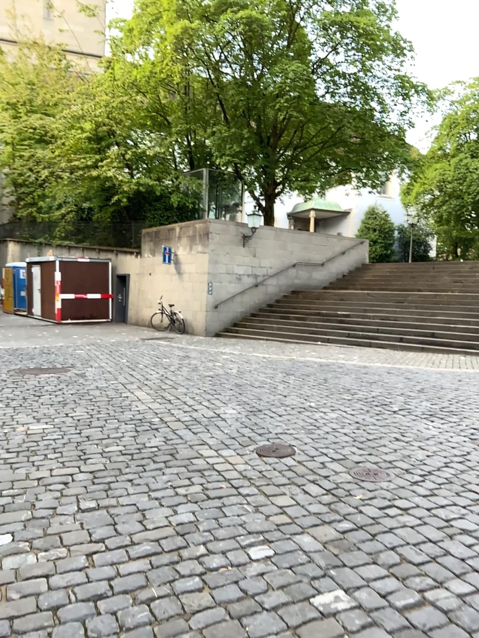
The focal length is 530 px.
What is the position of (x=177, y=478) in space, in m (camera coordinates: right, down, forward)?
(-0.42, 1.06, 3.52)

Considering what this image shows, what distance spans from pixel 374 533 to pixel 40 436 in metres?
2.92

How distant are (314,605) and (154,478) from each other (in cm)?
164

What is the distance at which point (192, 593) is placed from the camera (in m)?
2.20

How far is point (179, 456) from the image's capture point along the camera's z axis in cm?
400

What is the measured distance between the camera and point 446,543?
8.68 feet

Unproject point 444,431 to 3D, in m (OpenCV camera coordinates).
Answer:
(1.79, 1.00, 4.70)

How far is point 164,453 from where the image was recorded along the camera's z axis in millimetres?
4047

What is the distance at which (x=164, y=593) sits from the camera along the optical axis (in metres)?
2.20

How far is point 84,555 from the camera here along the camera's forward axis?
2498 millimetres

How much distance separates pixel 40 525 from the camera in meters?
2.81

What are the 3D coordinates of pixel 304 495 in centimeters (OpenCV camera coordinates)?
(39, 109, 325)

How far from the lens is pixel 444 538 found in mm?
2697

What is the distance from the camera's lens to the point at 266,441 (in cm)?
442
